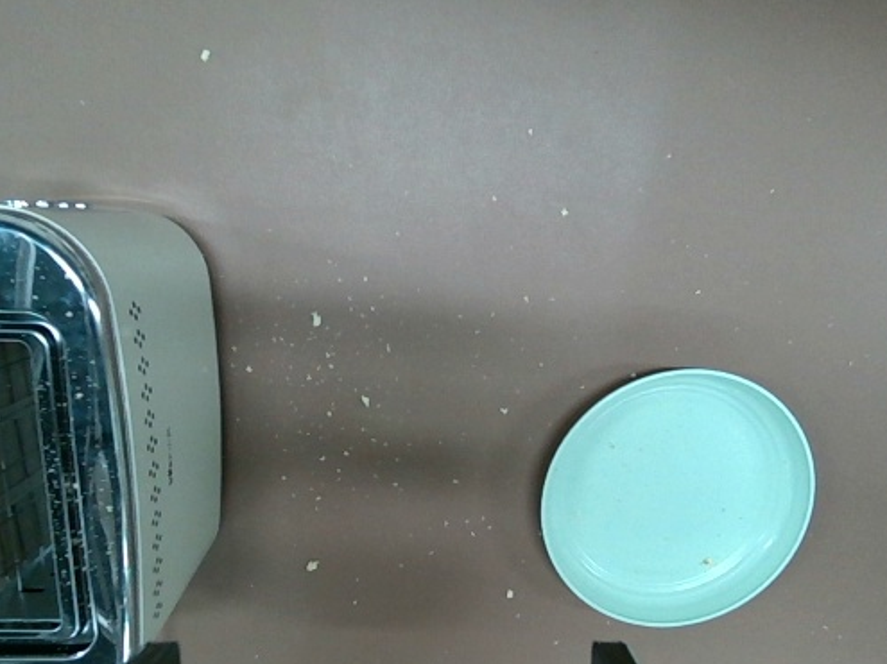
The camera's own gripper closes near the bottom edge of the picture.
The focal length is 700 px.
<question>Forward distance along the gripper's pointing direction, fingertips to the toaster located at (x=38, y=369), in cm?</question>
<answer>Approx. 13.1 centimetres.</answer>
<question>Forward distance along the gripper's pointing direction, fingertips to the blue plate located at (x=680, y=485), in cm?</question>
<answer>Approx. 34.5 centimetres.</answer>
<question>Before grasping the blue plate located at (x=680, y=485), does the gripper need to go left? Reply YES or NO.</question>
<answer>NO</answer>
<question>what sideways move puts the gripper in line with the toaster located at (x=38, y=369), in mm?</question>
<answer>Probably 155 millimetres left.</answer>
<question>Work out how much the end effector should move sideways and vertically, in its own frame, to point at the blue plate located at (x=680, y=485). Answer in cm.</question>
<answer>Move the gripper 19.2 centimetres right and 3.6 centimetres down.</answer>
